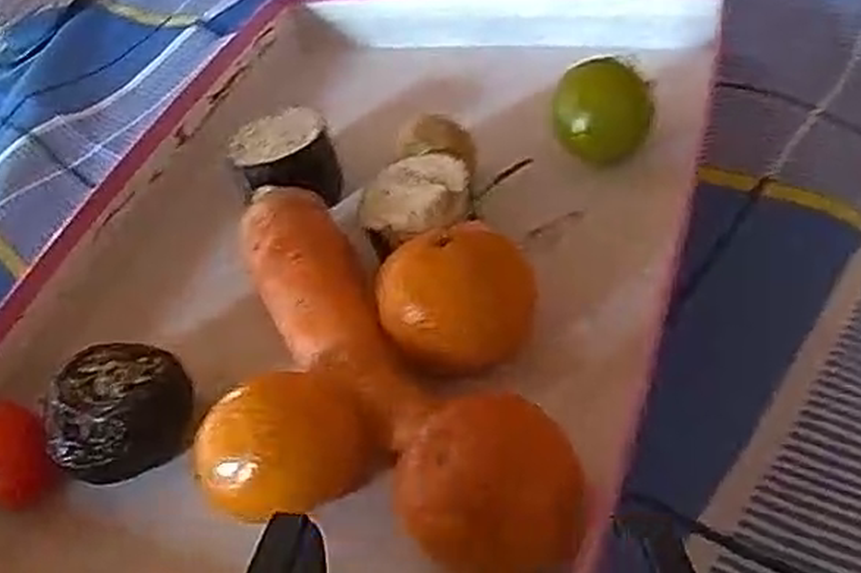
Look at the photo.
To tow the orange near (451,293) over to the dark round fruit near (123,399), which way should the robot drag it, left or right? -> Left
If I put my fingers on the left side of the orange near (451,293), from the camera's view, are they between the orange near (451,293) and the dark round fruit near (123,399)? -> Yes
